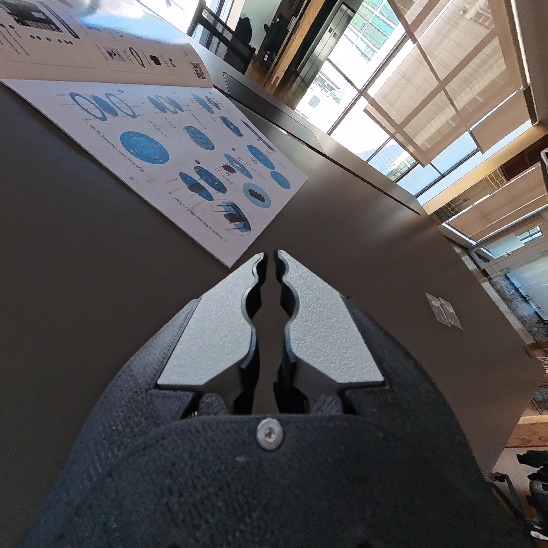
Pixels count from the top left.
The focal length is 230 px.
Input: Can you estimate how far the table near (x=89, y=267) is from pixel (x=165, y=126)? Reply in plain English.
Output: Estimated: 7.4 inches.
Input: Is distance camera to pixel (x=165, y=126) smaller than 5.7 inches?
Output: No
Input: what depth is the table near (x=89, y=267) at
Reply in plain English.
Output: Approximately 5.3 inches.
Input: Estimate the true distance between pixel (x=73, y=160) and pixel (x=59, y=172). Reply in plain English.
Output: ~0.7 inches
